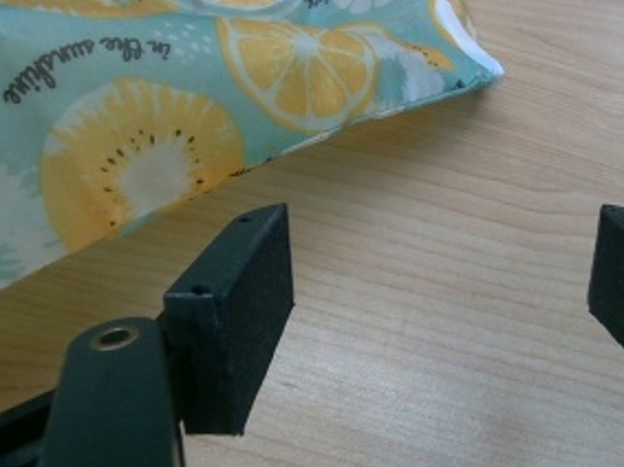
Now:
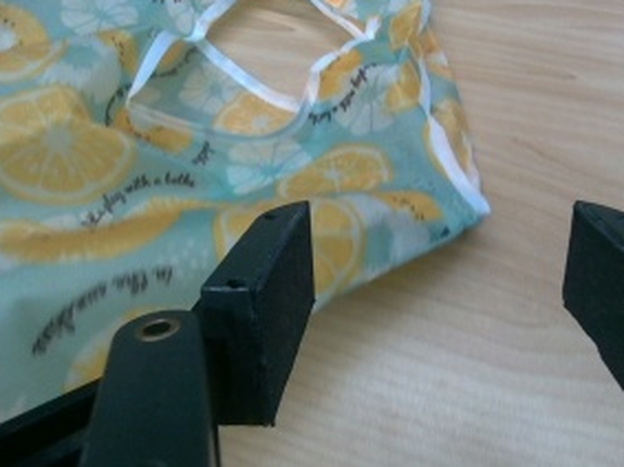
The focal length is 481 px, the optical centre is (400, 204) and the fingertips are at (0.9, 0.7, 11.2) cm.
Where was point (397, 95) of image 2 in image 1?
out of view
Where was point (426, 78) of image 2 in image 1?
out of view
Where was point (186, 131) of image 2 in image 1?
[171, 1]
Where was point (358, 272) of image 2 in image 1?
[371, 103]
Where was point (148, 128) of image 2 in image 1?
out of view
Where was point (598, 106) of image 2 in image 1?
[602, 3]
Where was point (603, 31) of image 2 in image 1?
out of view
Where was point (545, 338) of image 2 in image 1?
[564, 199]
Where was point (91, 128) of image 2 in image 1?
out of view
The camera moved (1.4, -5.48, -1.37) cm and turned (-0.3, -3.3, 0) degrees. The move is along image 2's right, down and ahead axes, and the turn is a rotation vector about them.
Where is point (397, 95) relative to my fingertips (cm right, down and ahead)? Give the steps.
Match in image 1: out of view, so can't triangulate
Depth ≈ 22.6 cm
Right of the camera = (x - centre x) · depth / focal length = (397 - 400) · 22.6 / 481 = -0.1 cm
Down from the camera = (y - centre y) · depth / focal length = (95 - 204) · 22.6 / 481 = -5.1 cm
From the fingertips = (right, down, depth) - fingertips = (-0.1, -5.1, 22.6) - (0.9, 0.7, 11.2) = (-1.0, -5.8, 11.4) cm
Between the fingers? no
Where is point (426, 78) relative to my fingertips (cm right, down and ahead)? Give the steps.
Match in image 1: out of view, so can't triangulate
Depth ≈ 24.8 cm
Right of the camera = (x - centre x) · depth / focal length = (426 - 400) · 24.8 / 481 = 1.3 cm
Down from the camera = (y - centre y) · depth / focal length = (78 - 204) · 24.8 / 481 = -6.5 cm
From the fingertips = (right, down, depth) - fingertips = (1.3, -6.5, 24.8) - (0.9, 0.7, 11.2) = (0.4, -7.2, 13.6) cm
Between the fingers? no
